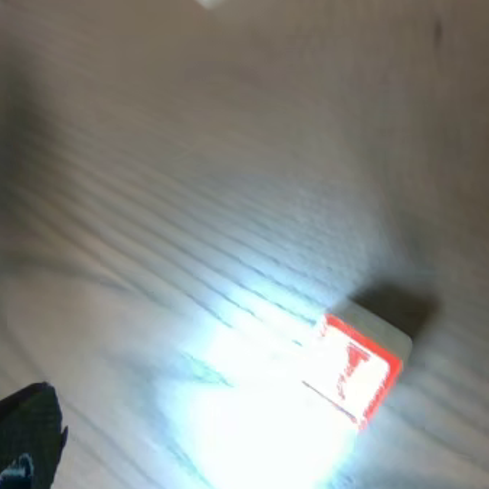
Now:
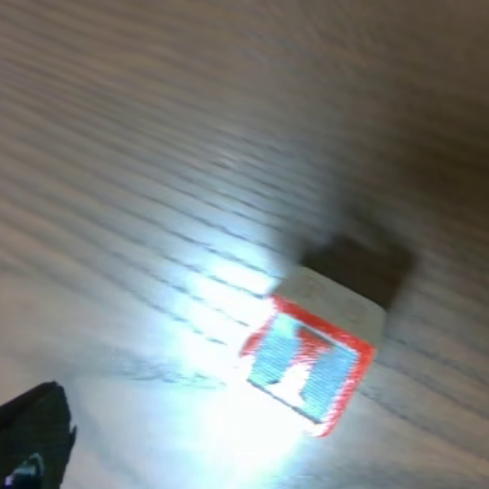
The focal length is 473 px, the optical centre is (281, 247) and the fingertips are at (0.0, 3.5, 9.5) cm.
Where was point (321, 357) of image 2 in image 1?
[360, 367]
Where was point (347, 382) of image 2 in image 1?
[379, 387]
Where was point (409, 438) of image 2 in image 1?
[425, 449]
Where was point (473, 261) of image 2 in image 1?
[485, 307]
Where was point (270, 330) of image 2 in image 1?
[320, 344]
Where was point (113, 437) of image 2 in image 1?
[180, 430]
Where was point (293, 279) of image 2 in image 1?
[341, 308]
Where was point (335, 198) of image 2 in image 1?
[380, 250]
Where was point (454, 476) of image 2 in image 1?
[462, 485]
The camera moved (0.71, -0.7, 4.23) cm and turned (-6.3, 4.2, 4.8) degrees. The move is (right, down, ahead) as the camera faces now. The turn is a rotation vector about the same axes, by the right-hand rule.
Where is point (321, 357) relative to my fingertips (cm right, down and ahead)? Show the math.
In image 1: (360, 367)
Lens distortion: small
With the camera's turn undone = (360, 367) rotated by (6.3, -4.2, -4.8) degrees = (331, 307)
Parallax in y = 307 - 357 = -50 px
Pixels from centre = 307 - 247 = 60 px
Depth = (focal length * move down - pixels from centre * move ahead) / parallax = (473 * (-0.7) - 60 * 4.23) / (-50) = (-331.1 - 253.8) / (-50) = -584.9 / (-50) = 11.7 cm
Right of the camera = (x - centre x) * depth / focal length = (321 - 281) * 11.7 / 473 = 1.0 cm
Down from the camera = (y - centre y) * depth / focal length = (357 - 247) * 11.7 / 473 = 2.7 cm
From the fingertips = (right, down, depth) - fingertips = (1.0, 2.7, 11.7) - (0.0, 3.5, 9.5) = (1.0, -0.8, 2.2) cm
Between the fingers? no
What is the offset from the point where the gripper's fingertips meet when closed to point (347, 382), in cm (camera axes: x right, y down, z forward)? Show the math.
In image 1: (379, 387)
Lens distortion: small
With the camera's turn undone = (379, 387) rotated by (6.3, -4.2, -4.8) degrees = (350, 324)
Parallax in y = 324 - 382 = -58 px
Pixels from centre = 324 - 247 = 77 px
Depth = (focal length * move down - pixels from centre * move ahead) / parallax = (473 * (-0.7) - 77 * 4.23) / (-58) = (-331.1 - 325.71) / (-58) = -656.81 / (-58) = 11.3 cm
Right of the camera = (x - centre x) * depth / focal length = (347 - 281) * 11.3 / 473 = 1.6 cm
Down from the camera = (y - centre y) * depth / focal length = (382 - 247) * 11.3 / 473 = 3.2 cm
From the fingertips = (right, down, depth) - fingertips = (1.6, 3.2, 11.3) - (0.0, 3.5, 9.5) = (1.6, -0.3, 1.8) cm
Between the fingers? no
